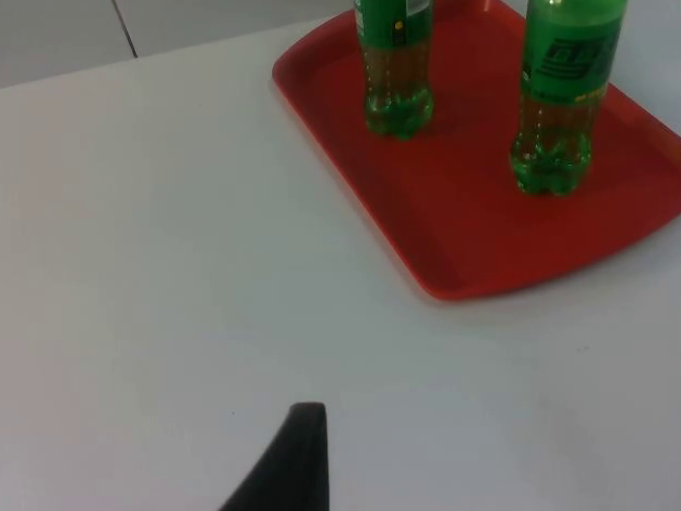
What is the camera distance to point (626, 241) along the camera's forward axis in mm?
477

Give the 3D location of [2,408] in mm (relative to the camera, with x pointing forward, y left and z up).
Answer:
(456, 230, -104)

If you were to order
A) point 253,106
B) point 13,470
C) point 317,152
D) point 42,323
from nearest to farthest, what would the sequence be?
point 13,470, point 42,323, point 317,152, point 253,106

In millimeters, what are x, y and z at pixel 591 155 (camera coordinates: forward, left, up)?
(557, -209, 83)

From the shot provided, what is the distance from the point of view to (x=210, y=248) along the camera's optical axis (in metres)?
0.532

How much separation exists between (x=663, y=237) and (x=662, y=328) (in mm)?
84

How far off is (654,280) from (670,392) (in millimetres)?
89

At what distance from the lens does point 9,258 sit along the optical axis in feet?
1.789

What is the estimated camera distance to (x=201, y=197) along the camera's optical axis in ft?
1.872

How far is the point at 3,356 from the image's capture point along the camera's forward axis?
1.588 ft

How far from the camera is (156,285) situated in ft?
1.685

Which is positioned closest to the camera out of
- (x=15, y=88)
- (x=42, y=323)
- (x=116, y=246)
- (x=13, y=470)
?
(x=13, y=470)

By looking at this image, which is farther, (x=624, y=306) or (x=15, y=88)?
(x=15, y=88)

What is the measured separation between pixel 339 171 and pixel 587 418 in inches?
10.62

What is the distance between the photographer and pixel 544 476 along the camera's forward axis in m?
0.392

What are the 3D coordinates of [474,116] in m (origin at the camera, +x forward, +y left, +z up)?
(0.604, -0.121, 0.126)

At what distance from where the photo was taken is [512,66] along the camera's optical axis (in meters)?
0.644

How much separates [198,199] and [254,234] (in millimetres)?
68

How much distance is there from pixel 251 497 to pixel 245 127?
1.863ft

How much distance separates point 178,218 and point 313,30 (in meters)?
0.257

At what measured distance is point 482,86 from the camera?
63.0 centimetres

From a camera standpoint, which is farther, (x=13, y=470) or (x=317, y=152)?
(x=317, y=152)

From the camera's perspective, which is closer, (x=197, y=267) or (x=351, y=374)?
(x=351, y=374)
